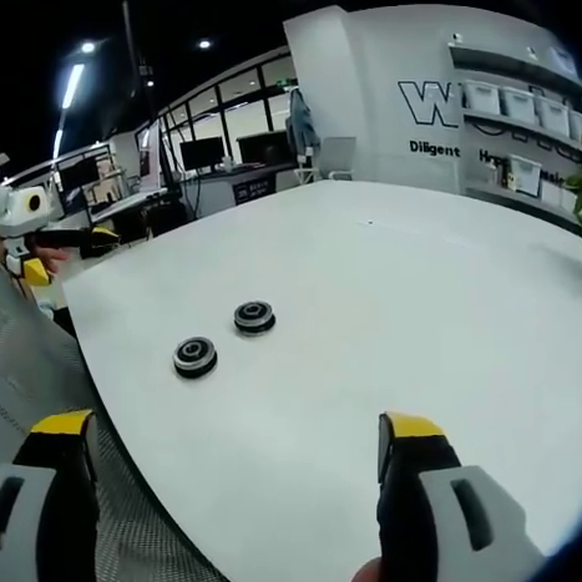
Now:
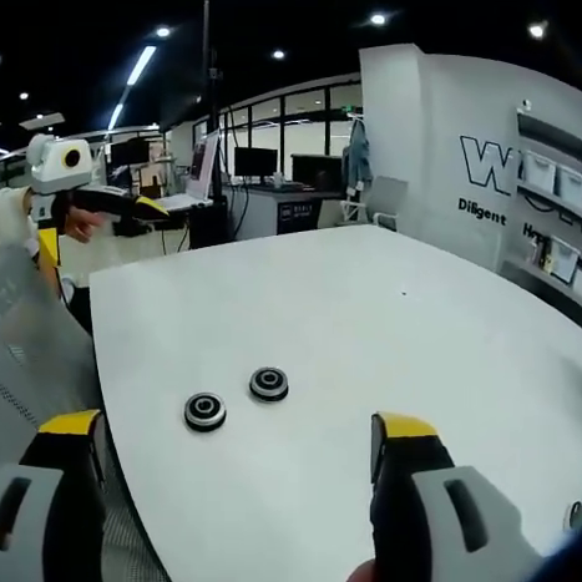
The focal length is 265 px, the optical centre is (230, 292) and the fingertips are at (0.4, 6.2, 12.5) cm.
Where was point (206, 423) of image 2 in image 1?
[196, 365]
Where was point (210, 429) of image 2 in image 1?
[202, 373]
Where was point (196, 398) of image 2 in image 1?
[183, 344]
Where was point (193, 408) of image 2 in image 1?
[181, 353]
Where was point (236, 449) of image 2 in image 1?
[230, 388]
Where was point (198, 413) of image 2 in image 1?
[187, 357]
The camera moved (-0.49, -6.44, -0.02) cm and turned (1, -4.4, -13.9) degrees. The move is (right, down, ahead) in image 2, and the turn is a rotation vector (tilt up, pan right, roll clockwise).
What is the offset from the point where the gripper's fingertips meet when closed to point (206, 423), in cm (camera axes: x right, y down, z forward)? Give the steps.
In image 1: (196, 365)
Lens distortion: too large to triangulate
Estimated depth ≈ 23.3 cm
Right of the camera ≈ -2.4 cm
Down from the camera ≈ 12.6 cm
From the fingertips = (right, down, depth) - fingertips = (-2.4, 12.6, 23.3) - (0.4, 6.2, 12.5) = (-2.8, 6.4, 10.8) cm
Would the fingertips close on that exact spot? no
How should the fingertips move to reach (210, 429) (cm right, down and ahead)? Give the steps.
In image 1: (202, 373)
Lens distortion: too large to triangulate
Estimated depth ≈ 23.9 cm
Right of the camera ≈ -2.0 cm
Down from the camera ≈ 13.7 cm
From the fingertips = (right, down, depth) - fingertips = (-2.0, 13.7, 23.9) - (0.4, 6.2, 12.5) = (-2.4, 7.5, 11.4) cm
Would the fingertips close on that exact spot? no
